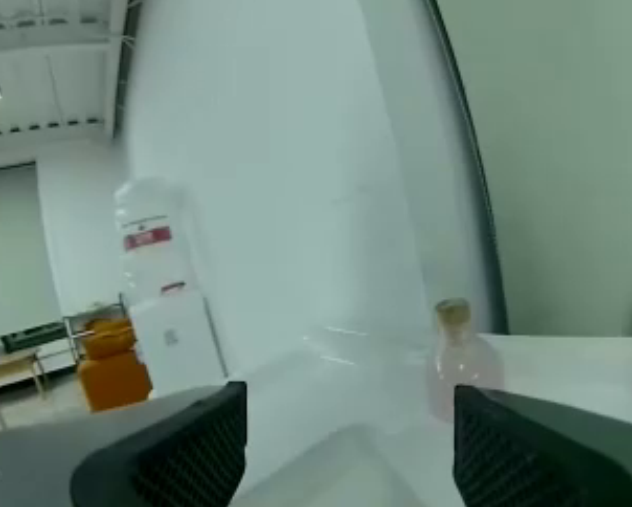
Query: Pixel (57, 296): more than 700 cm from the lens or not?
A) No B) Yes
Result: A
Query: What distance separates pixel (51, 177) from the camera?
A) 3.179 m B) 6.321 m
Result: A
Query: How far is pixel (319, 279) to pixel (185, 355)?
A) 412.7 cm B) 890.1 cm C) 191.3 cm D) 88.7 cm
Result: D
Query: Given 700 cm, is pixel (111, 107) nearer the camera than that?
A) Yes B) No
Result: A
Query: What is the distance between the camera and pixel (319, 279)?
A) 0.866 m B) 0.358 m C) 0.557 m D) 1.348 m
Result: C
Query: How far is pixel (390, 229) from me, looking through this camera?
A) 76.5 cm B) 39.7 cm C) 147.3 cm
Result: B
